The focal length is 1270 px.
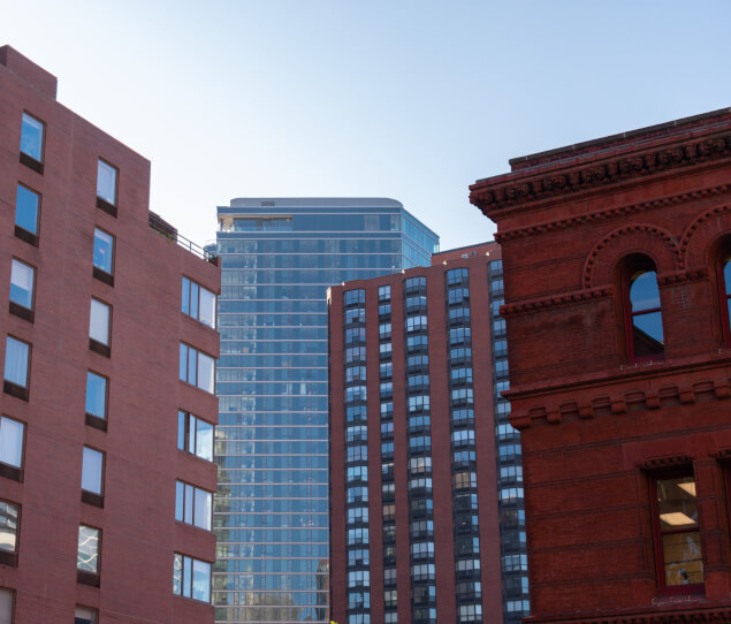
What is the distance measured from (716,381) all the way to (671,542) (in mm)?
3472

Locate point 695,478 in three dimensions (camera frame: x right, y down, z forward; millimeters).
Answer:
(6815, 3431, 26188)

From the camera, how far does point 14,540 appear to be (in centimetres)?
5106

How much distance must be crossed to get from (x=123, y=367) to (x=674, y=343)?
3702cm

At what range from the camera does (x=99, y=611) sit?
54.7m

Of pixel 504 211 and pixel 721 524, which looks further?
pixel 504 211

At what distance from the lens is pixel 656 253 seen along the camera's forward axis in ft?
93.2

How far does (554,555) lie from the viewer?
26.9 m

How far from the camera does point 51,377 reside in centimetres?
5497

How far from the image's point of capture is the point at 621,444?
27078mm

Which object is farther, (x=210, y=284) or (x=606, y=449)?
(x=210, y=284)

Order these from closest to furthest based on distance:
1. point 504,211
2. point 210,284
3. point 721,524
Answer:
point 721,524 < point 504,211 < point 210,284

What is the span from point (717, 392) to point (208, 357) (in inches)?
1715

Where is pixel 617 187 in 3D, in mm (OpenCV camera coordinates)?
(5811, -2879, 29266)

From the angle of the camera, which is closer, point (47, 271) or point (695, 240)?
point (695, 240)

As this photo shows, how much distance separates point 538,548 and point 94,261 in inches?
1464

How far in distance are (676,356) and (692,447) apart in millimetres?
2087

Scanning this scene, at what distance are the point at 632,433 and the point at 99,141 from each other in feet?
133

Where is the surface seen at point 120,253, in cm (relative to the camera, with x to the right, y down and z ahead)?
(-1188, -282, 6150)

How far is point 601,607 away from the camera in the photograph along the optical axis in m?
25.9

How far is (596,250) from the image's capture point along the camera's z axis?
95.8 feet

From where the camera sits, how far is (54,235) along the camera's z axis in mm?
57250

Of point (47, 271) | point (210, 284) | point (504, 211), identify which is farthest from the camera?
point (210, 284)
